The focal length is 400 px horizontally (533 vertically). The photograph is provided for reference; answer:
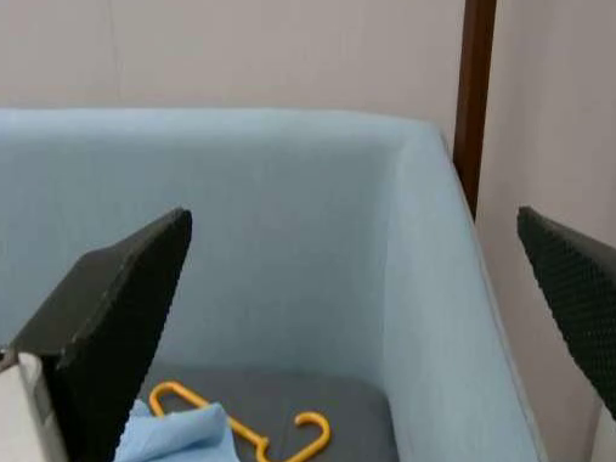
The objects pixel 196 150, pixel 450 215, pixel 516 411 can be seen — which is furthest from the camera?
pixel 196 150

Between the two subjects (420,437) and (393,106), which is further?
(393,106)

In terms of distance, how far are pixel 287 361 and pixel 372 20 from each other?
545mm

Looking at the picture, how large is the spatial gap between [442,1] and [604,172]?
449mm

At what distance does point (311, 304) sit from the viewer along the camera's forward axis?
0.767 meters

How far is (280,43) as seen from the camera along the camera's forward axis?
2.680 feet

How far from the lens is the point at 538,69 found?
0.792 meters

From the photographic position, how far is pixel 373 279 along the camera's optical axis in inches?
29.23

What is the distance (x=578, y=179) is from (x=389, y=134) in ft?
1.503

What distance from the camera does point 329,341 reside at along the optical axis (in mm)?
778

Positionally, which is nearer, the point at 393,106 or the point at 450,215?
the point at 450,215

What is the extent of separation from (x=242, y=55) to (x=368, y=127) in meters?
0.300

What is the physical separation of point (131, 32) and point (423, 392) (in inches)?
30.78

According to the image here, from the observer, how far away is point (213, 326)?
79.2cm

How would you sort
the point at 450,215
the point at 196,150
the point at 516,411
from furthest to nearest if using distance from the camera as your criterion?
the point at 196,150
the point at 450,215
the point at 516,411

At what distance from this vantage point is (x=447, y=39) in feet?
2.597

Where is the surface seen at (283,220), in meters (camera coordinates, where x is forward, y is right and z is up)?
(0.744, -0.045, 0.015)

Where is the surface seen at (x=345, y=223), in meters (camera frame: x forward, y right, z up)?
(0.734, 0.070, 0.011)

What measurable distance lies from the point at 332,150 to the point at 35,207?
1.936 ft

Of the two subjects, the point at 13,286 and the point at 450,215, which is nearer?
the point at 450,215

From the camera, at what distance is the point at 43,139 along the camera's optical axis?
0.766 meters

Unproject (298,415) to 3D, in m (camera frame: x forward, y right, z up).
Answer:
(0.653, -0.016, -0.227)

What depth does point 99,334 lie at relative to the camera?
79 mm
